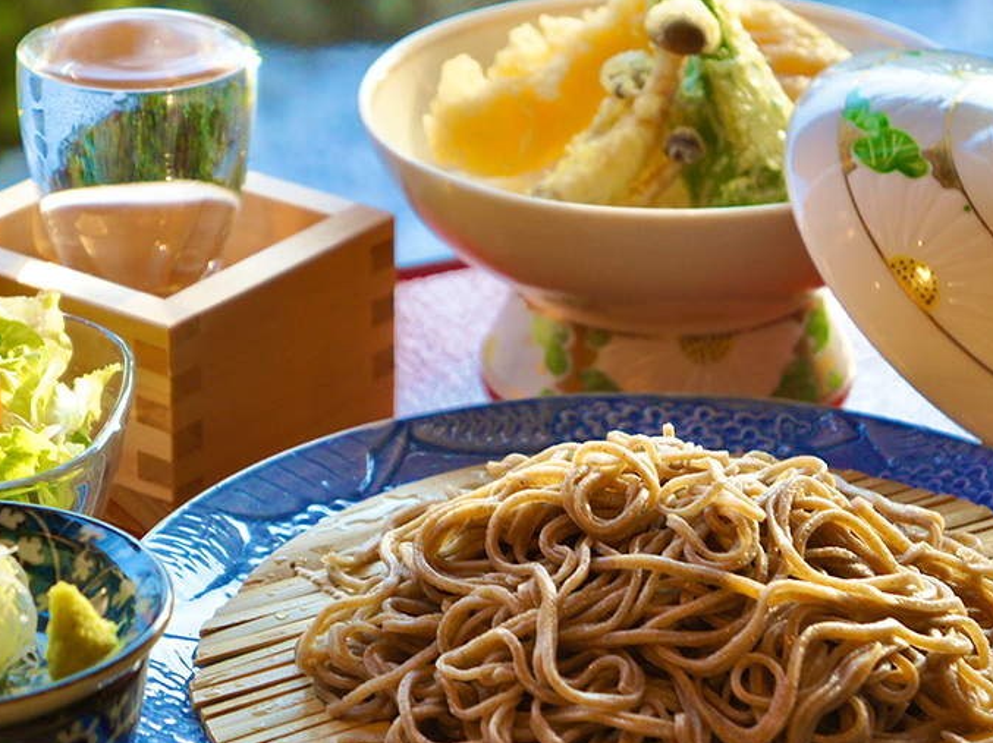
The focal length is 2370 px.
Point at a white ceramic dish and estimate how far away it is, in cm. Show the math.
Pixel: (578, 235)
Edge pixels: (360, 112), (816, 285)
Apparent span = sqrt((816 - 360)^2 + (285 - 112)^2) = 488 px
Real span ≈ 12.5 cm
Depth = focal length * real span / apparent span = 2370 * 12.5 / 488 = 60.7 cm
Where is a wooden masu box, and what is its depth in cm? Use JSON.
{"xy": [211, 331], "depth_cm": 59.3}
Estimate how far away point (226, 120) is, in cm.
61.2
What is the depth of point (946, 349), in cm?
57.0
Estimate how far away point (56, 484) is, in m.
0.506
